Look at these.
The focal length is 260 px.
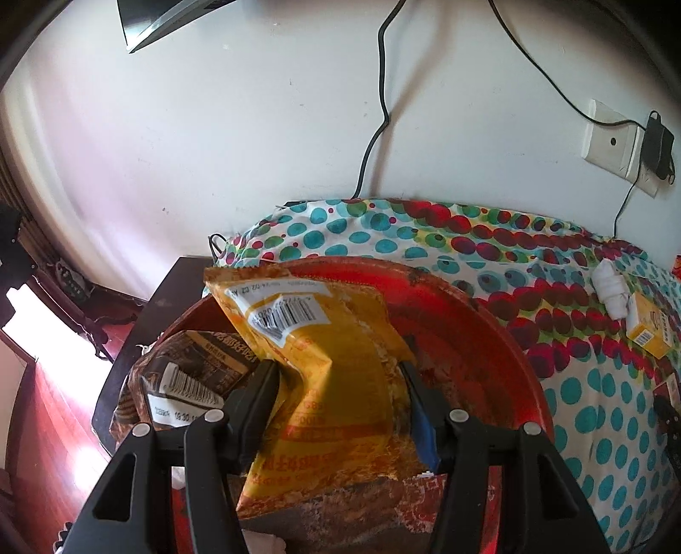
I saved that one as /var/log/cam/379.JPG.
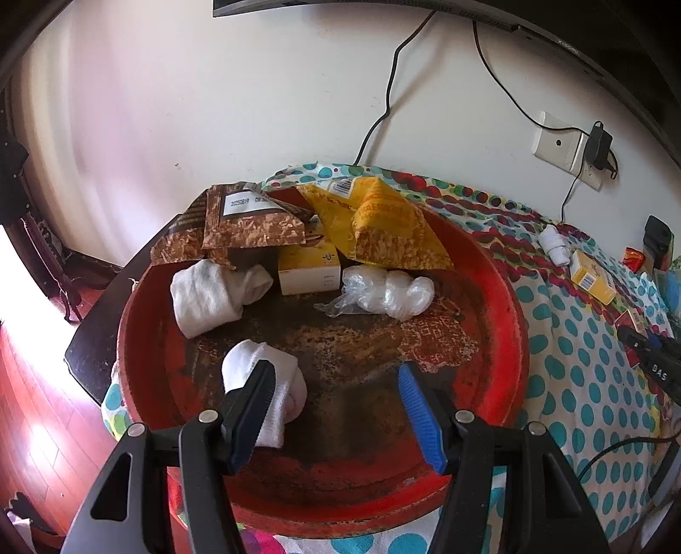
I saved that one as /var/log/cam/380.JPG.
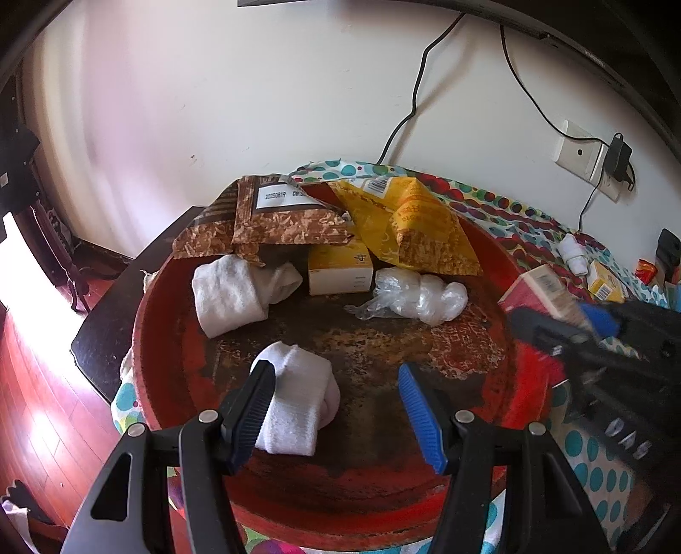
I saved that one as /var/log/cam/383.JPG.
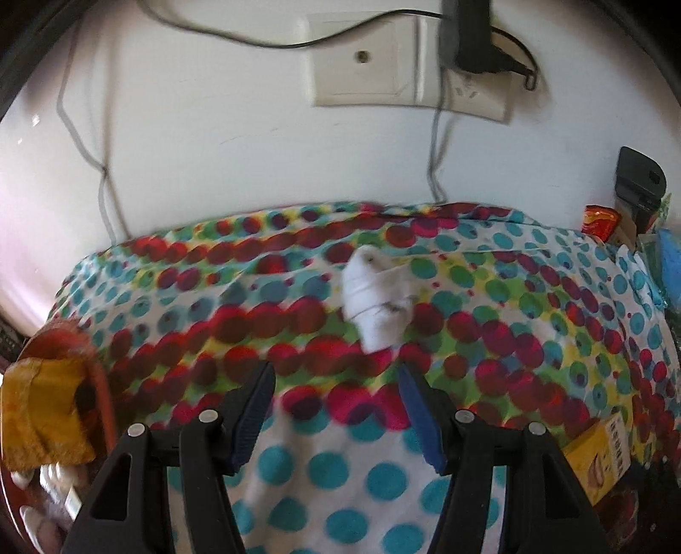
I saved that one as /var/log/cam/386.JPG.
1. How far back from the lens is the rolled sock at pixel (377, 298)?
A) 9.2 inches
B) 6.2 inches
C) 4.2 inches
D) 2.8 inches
B) 6.2 inches
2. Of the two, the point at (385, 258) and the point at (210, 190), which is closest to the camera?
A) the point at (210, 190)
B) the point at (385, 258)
B) the point at (385, 258)
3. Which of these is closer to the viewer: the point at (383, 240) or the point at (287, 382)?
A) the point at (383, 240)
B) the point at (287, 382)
B) the point at (287, 382)
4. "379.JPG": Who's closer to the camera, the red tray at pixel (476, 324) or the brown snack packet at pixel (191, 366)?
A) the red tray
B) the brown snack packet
B) the brown snack packet
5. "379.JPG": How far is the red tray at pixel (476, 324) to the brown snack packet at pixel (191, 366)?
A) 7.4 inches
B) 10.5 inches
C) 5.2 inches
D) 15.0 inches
A) 7.4 inches
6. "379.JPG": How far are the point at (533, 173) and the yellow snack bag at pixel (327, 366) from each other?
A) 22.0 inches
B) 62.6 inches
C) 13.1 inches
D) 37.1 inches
C) 13.1 inches
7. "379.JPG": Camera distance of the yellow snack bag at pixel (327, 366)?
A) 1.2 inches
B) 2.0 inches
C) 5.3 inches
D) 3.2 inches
D) 3.2 inches
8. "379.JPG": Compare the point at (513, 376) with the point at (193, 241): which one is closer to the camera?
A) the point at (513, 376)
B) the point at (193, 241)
A) the point at (513, 376)
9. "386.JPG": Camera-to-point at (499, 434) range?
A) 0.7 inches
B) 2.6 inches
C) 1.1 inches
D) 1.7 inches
B) 2.6 inches
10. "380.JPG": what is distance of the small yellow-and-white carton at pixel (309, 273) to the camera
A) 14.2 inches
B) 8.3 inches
B) 8.3 inches
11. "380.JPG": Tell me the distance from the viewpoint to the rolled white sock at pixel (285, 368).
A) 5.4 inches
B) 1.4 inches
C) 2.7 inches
A) 5.4 inches
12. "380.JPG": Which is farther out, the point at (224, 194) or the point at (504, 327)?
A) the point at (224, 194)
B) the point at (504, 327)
B) the point at (504, 327)
